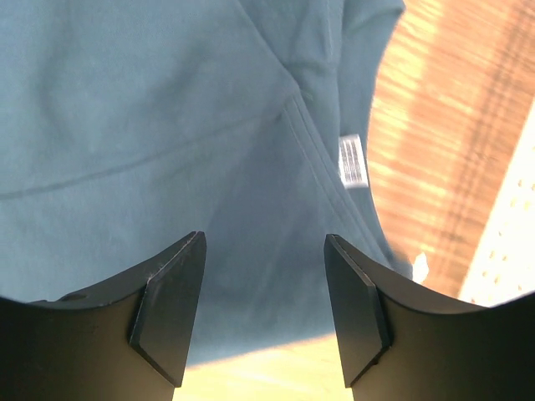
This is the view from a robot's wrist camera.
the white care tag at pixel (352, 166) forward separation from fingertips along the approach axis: 42 mm
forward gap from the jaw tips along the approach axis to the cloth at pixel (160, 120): 48 mm
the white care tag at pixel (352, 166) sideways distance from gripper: Right: 46 mm
